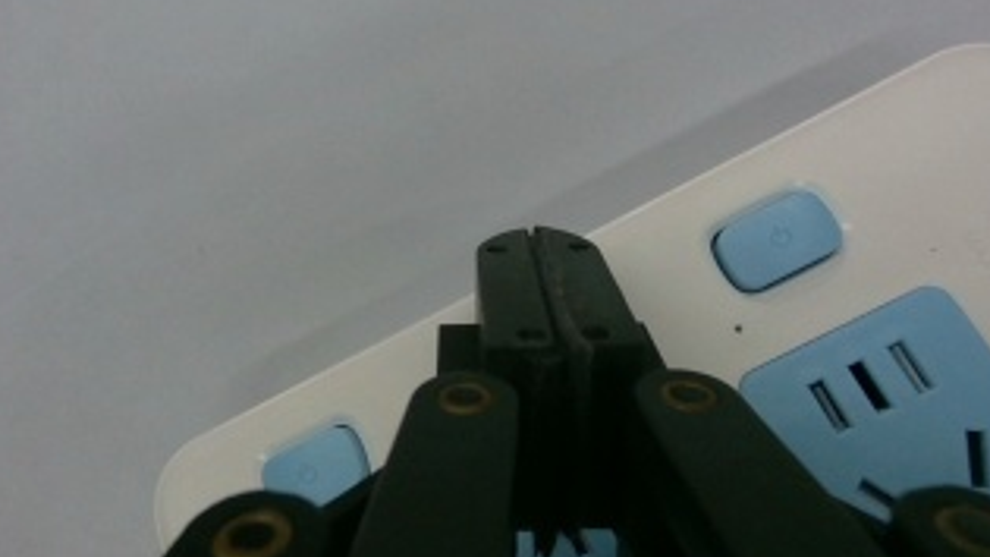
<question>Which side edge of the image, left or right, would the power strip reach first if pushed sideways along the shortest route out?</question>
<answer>right</answer>
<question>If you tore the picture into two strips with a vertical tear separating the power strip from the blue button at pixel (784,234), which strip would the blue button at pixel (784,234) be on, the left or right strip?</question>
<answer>left</answer>
